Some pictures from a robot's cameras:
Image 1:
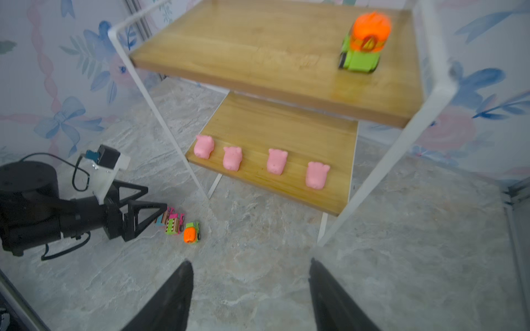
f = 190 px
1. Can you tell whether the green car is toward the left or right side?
right
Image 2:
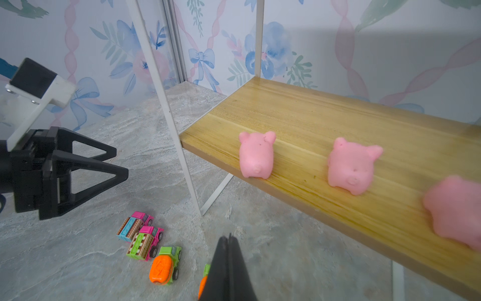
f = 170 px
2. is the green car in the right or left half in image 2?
left
